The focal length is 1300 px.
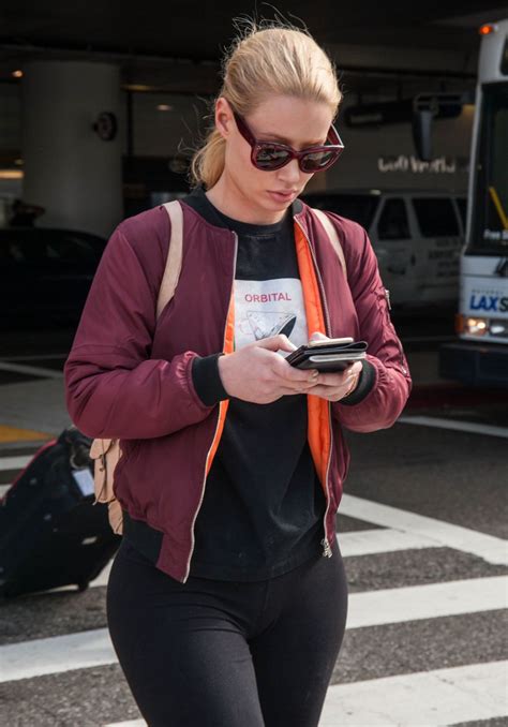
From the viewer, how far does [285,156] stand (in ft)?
7.95

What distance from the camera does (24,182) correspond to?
25.9m

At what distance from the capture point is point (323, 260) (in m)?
2.55

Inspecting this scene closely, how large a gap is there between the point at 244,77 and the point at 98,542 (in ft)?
11.6

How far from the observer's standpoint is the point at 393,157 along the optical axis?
3338 cm

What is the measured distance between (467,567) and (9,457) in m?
4.17

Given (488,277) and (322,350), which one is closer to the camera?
(322,350)

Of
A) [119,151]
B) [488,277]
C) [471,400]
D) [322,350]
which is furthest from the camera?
[119,151]

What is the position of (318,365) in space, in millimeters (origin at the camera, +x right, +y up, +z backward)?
(109, -3, -2186)

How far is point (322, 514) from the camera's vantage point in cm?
255

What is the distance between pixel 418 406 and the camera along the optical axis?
1251cm

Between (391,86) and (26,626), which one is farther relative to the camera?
(391,86)

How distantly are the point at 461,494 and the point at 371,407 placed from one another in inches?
229

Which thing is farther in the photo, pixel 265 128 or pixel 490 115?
pixel 490 115

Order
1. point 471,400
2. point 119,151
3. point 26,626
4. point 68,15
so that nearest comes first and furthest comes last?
point 26,626 → point 471,400 → point 68,15 → point 119,151

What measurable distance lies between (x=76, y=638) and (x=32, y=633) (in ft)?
0.69

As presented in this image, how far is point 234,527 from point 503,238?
27.3ft

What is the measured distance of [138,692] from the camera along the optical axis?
2406 mm

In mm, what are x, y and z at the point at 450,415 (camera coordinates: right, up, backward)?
(1800, -476, -11922)

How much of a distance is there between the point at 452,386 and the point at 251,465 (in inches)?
444

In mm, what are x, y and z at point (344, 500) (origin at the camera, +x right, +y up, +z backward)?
(554, -836, -7969)

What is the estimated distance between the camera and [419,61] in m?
27.0

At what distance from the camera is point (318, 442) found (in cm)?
250
